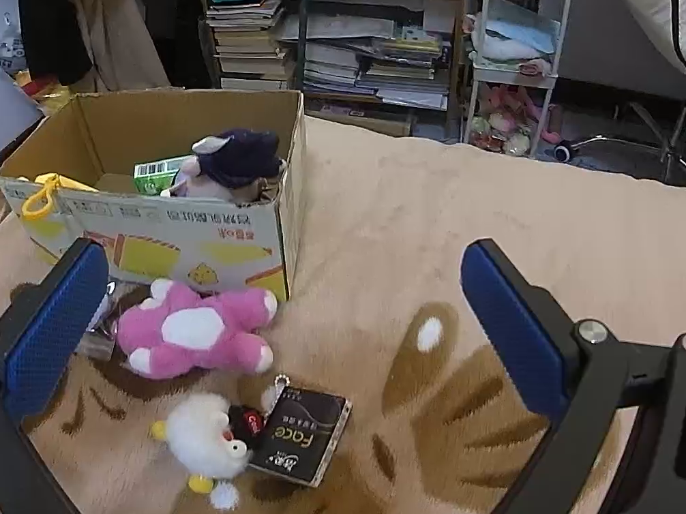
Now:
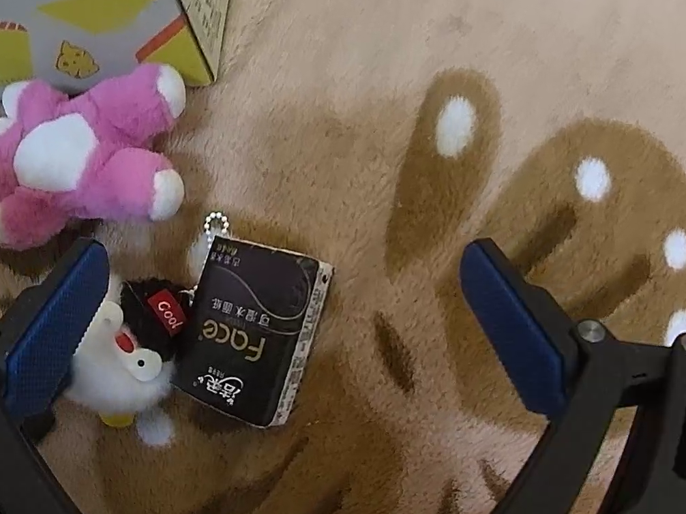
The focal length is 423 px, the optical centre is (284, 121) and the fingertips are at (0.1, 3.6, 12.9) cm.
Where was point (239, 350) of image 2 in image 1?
[297, 442]
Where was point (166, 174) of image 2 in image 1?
[266, 348]
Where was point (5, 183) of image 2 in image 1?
[154, 338]
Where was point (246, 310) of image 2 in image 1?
[303, 421]
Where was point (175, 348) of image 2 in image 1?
[254, 443]
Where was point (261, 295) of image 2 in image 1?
[312, 413]
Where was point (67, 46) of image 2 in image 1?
[203, 265]
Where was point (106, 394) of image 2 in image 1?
[207, 464]
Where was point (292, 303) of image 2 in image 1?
[330, 417]
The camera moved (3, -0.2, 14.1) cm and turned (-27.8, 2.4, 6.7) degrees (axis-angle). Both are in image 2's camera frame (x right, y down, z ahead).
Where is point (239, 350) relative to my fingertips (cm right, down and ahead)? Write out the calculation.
Match in image 1: (297, 442)
Lens distortion: too large to triangulate
Depth by eye ≈ 13.0 cm
Right of the camera ≈ -1.6 cm
Down from the camera ≈ 7.9 cm
Offset = (right, down, depth) - fingertips = (-1.6, 7.9, 13.0) - (0.1, 3.6, 12.9) = (-1.7, 4.3, 0.1) cm
Between the fingers? no
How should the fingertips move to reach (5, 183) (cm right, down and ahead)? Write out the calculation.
Match in image 1: (154, 338)
Lens distortion: too large to triangulate
Depth by eye ≈ 15.2 cm
Right of the camera ≈ -12.0 cm
Down from the camera ≈ 2.7 cm
Offset = (right, down, depth) - fingertips = (-12.0, 2.7, 15.2) - (0.1, 3.6, 12.9) = (-12.1, -0.9, 2.3) cm
Between the fingers? no
